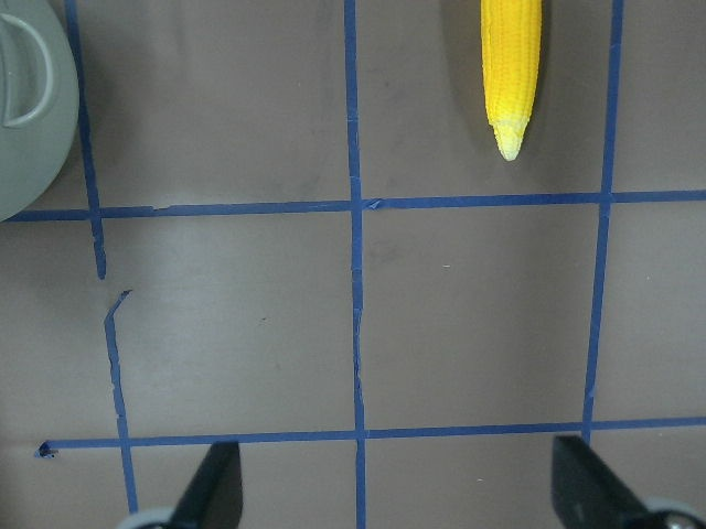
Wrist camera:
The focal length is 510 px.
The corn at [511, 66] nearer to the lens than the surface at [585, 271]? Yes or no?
yes

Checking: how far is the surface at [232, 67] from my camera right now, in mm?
around 454 millimetres

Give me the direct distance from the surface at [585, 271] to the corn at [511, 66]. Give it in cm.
around 21.3 centimetres

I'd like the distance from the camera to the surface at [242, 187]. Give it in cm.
around 47.7 centimetres

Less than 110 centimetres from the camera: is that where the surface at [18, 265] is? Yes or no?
yes

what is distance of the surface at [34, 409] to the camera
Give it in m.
around 0.521 metres

